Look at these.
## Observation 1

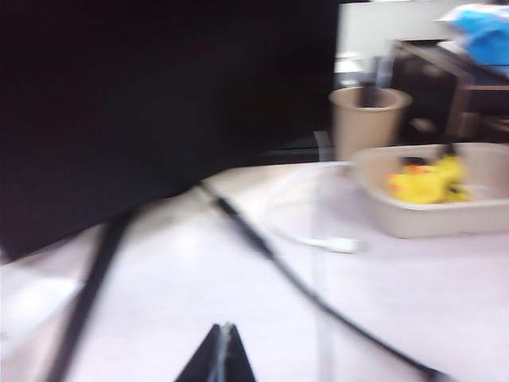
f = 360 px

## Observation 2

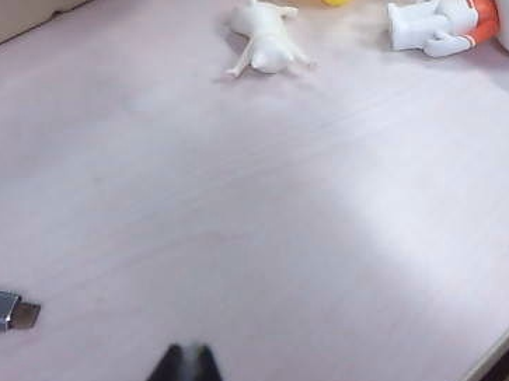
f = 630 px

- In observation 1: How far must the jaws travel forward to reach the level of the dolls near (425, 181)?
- That'd be 24.1 cm.
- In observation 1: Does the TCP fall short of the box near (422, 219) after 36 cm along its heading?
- Nope.
